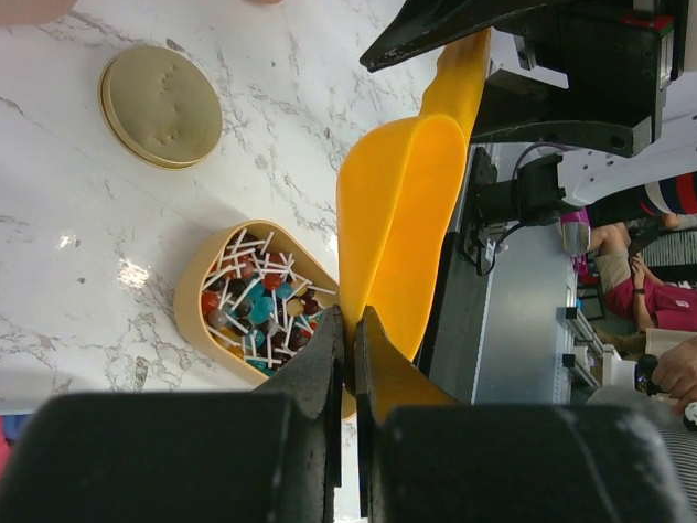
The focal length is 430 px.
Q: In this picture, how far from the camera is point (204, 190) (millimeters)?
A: approx. 333 mm
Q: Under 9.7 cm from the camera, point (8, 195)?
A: no
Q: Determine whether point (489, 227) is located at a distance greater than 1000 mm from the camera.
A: no
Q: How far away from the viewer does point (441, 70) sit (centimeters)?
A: approx. 21.2 cm
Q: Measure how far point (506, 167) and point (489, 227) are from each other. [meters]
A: approx. 0.184 m
